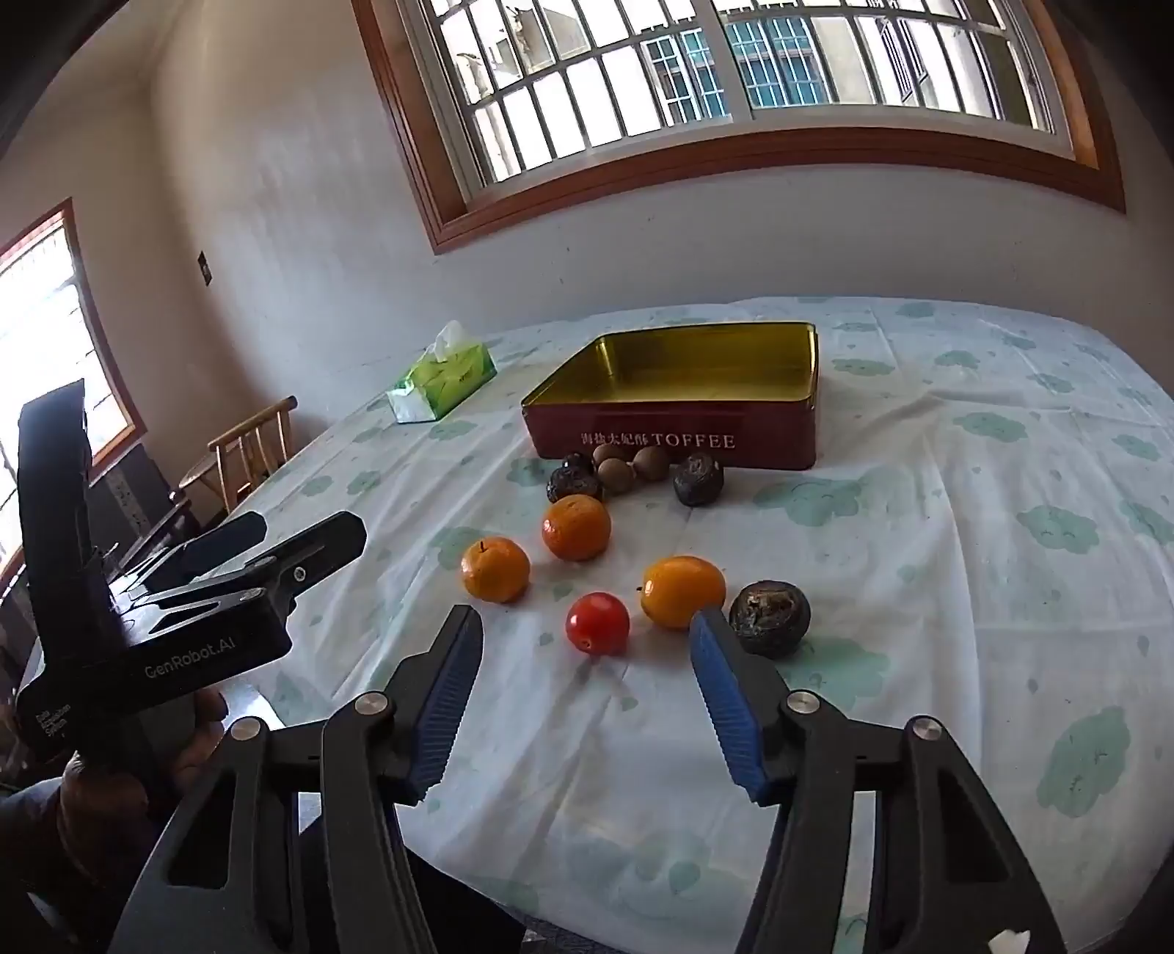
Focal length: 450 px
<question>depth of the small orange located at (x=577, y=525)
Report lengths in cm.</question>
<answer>26.1</answer>
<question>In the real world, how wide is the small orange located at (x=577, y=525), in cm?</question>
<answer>4.1</answer>
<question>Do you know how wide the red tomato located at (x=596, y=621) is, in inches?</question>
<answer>1.2</answer>
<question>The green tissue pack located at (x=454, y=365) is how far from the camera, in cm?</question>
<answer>57.4</answer>
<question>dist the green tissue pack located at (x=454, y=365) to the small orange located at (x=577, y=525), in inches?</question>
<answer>16.0</answer>
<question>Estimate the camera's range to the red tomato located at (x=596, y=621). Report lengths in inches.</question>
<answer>8.0</answer>
